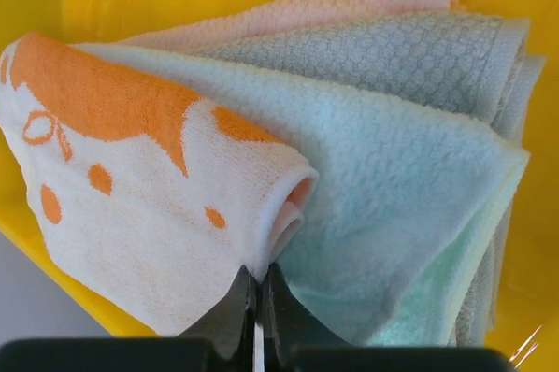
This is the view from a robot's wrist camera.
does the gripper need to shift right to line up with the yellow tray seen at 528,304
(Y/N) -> Y.
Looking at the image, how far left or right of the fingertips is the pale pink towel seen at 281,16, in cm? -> 0.8 cm to the right, approximately.
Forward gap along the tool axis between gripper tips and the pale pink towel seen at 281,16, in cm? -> I'd say 7.7 cm.
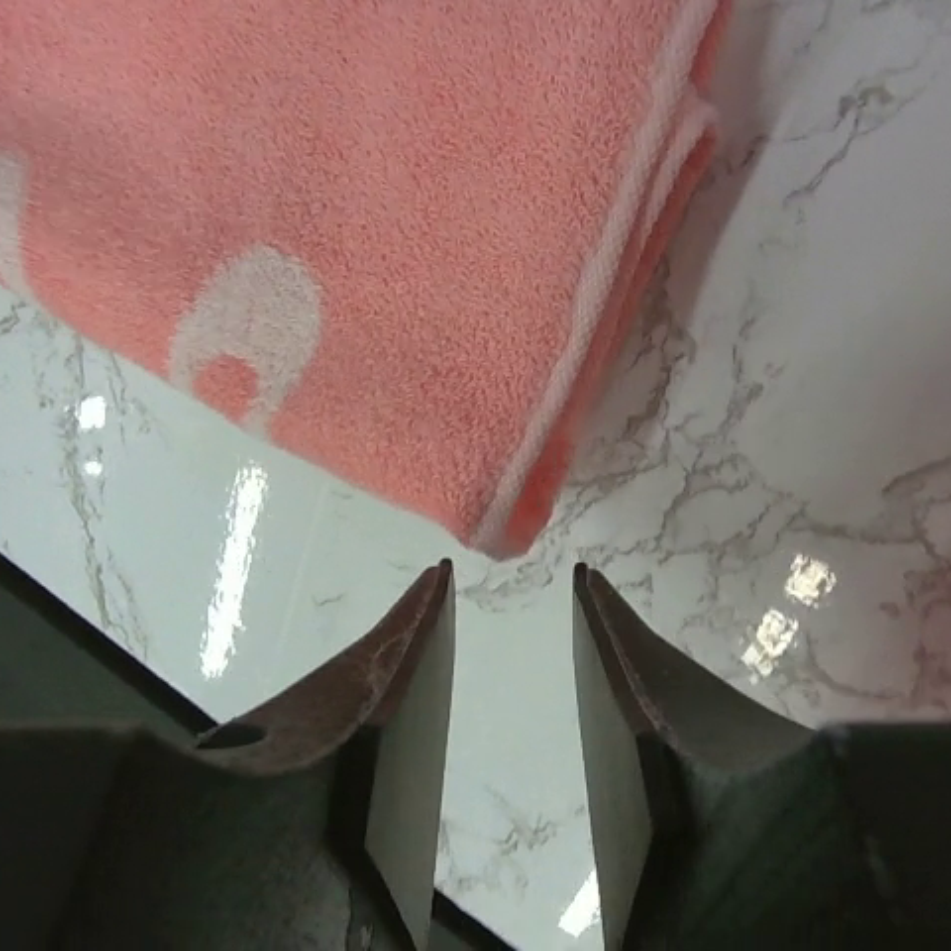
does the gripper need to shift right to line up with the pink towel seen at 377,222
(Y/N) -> N.
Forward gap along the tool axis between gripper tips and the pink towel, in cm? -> I'd say 6.5 cm.
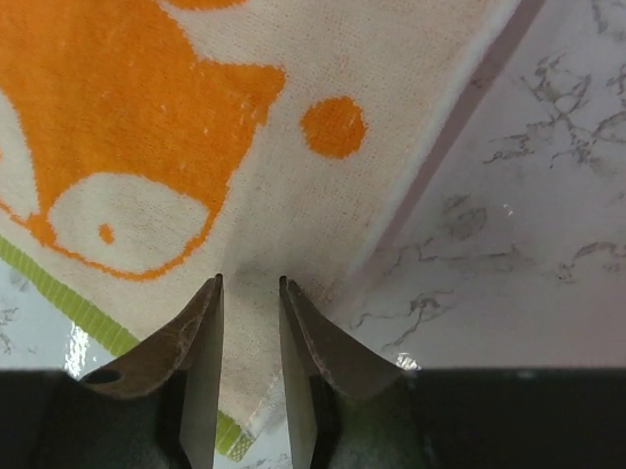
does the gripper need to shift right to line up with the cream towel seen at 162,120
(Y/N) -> N.
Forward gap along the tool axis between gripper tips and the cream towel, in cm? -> I'd say 4.9 cm.
